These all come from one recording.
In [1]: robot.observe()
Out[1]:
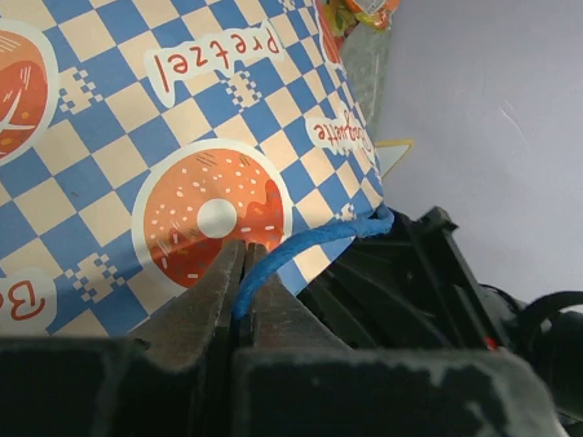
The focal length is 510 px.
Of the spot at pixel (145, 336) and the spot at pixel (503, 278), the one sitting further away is the spot at pixel (503, 278).
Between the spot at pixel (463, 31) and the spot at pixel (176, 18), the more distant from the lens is the spot at pixel (463, 31).
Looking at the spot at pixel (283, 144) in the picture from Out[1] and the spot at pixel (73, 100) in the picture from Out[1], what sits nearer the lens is the spot at pixel (73, 100) in the picture from Out[1].
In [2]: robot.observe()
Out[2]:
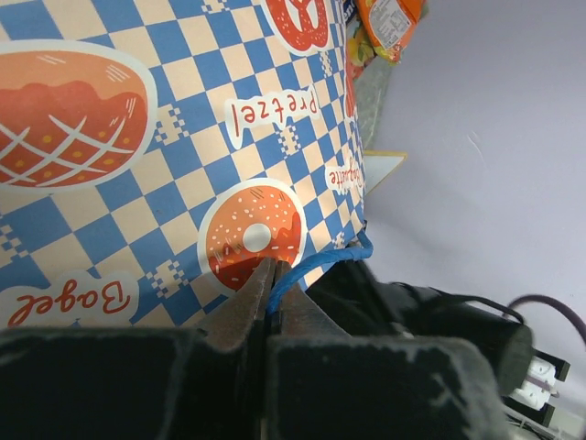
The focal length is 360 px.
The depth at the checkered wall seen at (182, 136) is 136 millimeters.
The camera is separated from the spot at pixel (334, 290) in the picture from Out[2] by 272 millimeters.
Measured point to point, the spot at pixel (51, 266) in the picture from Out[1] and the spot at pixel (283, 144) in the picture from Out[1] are 84 millimeters apart.
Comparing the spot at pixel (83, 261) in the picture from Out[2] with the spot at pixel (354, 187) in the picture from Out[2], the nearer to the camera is the spot at pixel (83, 261) in the picture from Out[2].
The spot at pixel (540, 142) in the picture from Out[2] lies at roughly 686 millimeters from the camera.
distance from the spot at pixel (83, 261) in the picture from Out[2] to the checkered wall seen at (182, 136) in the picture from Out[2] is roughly 56 millimeters
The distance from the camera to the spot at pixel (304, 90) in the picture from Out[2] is 184 millimeters.
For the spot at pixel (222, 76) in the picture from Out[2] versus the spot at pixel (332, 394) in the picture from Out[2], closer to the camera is the spot at pixel (332, 394) in the picture from Out[2].
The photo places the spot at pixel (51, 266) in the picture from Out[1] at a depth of 133 millimeters.
